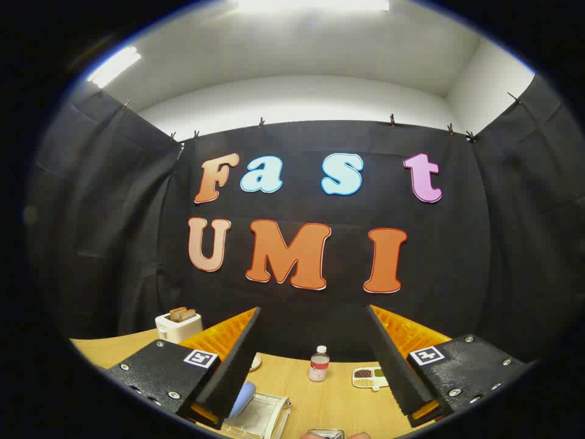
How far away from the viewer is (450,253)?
0.591m

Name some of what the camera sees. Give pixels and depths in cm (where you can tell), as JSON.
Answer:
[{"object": "wooden table", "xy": [337, 399]}, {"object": "white dish rack", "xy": [265, 418]}, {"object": "white cap", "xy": [322, 350], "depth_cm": 44.8}, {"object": "pale blue plate", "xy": [244, 395]}]

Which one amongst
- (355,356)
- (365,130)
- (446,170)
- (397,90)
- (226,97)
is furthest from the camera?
(226,97)

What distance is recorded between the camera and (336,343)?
2.009 ft

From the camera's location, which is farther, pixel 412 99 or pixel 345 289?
pixel 412 99

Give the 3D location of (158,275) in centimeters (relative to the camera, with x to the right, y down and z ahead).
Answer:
(-79.0, 35.2, 92.3)

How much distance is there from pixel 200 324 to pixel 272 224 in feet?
1.925

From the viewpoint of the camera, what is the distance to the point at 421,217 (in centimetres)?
66.8

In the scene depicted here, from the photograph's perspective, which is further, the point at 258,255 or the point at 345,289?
the point at 258,255

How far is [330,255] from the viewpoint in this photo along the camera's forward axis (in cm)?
72.0

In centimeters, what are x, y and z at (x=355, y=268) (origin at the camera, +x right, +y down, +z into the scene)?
(22.8, 20.5, 68.2)

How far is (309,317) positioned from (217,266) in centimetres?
47.5

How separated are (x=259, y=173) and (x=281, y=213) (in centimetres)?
26.5

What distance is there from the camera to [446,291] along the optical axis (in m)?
0.551

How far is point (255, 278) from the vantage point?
0.773m

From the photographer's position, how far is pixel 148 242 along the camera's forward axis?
2.992 feet

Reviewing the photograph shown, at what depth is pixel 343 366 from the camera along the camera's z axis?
52.8 centimetres

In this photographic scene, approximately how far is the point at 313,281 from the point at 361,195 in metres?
0.428
